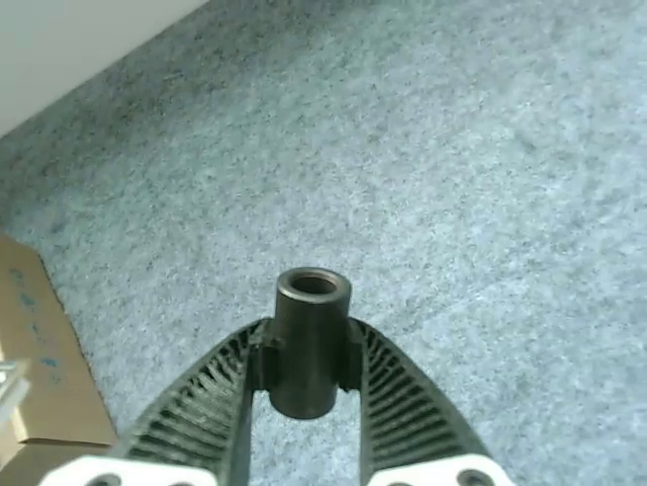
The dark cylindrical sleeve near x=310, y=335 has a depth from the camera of 10.5 cm.
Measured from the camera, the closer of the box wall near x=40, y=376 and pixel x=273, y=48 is the box wall near x=40, y=376.
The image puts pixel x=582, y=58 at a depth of 21.7 cm.
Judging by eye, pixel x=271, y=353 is 11.0 cm from the camera.
